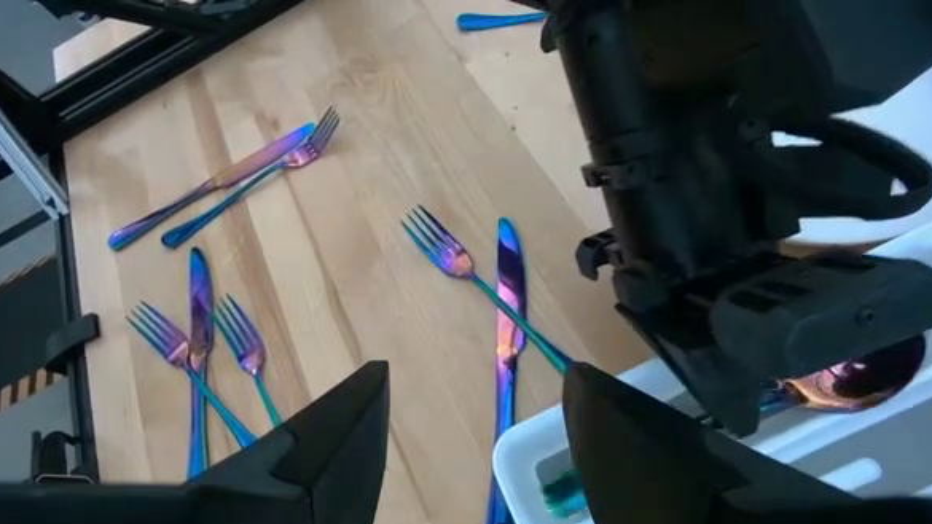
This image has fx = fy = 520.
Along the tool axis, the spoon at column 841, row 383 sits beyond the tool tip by 14.1 cm.
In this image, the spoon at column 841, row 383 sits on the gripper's right.
